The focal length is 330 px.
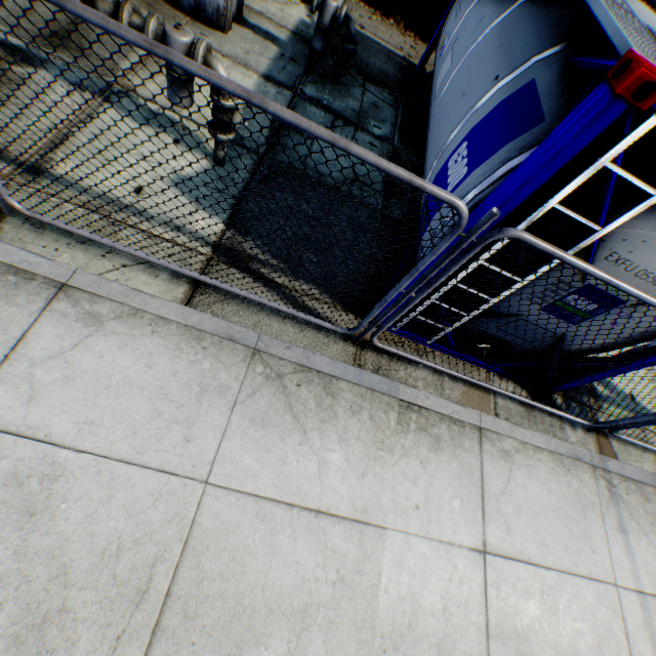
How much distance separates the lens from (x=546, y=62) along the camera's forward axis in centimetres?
305

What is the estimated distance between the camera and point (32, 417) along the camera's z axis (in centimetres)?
261

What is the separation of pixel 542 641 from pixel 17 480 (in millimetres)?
4925

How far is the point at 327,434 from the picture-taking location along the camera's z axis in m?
3.39

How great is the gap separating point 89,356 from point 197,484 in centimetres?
149

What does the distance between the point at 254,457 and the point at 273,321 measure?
1448 millimetres

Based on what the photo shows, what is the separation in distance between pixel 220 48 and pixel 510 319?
6.35m

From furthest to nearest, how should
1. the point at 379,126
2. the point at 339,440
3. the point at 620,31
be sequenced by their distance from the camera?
the point at 379,126 → the point at 339,440 → the point at 620,31

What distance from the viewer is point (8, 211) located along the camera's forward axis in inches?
124

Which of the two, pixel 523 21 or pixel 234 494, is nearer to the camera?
pixel 234 494

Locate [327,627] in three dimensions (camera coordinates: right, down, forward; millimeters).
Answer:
(-4, 2465, 2697)

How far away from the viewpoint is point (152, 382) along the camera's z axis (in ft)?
9.89

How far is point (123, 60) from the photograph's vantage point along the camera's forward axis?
464 centimetres

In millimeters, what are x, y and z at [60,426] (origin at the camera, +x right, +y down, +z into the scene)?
(-2153, 797, 2645)

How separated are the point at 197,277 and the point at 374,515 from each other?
299 cm

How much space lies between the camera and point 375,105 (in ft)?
21.7

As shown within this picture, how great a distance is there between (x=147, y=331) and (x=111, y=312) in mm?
376

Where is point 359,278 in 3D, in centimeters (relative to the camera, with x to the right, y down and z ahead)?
(43, -68, 446)

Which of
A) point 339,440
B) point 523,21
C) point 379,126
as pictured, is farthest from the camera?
point 379,126

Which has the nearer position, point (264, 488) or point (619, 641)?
point (264, 488)

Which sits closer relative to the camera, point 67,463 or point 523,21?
point 67,463

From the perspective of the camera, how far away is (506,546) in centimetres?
355

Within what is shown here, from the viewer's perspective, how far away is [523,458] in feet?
13.6
